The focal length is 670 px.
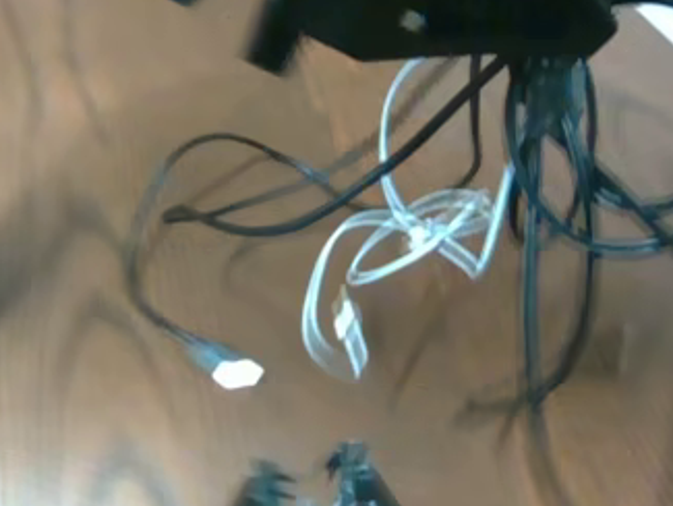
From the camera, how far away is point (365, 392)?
426 millimetres

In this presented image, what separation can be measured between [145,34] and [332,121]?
0.725 feet

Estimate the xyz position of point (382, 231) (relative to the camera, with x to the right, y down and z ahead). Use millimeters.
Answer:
(33, -16, 508)

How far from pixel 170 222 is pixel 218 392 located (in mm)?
151

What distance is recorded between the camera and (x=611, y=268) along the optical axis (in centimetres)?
49.4

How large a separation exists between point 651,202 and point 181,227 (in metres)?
0.36

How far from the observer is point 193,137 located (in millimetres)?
566

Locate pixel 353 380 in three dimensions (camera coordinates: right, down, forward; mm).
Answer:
(10, 82, 432)

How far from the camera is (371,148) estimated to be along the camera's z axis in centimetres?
56.3

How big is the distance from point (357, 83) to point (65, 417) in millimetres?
378

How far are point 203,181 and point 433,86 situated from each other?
0.742ft

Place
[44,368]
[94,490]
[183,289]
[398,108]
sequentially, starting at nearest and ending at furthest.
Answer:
[94,490] → [44,368] → [183,289] → [398,108]

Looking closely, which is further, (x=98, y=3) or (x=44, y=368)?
(x=98, y=3)

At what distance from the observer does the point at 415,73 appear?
0.62 m

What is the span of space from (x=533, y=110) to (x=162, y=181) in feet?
1.20

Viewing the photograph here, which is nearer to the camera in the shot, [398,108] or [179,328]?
[179,328]

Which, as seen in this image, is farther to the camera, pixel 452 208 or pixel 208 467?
pixel 452 208

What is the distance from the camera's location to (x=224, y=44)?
0.65 meters

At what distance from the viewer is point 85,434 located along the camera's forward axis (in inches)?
15.87

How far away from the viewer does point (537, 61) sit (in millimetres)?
223

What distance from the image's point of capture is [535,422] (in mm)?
418

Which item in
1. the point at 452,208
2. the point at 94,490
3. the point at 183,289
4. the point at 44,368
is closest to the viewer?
the point at 94,490

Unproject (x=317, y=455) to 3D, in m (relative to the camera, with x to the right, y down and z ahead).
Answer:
(-0.012, 0.122, 0.400)
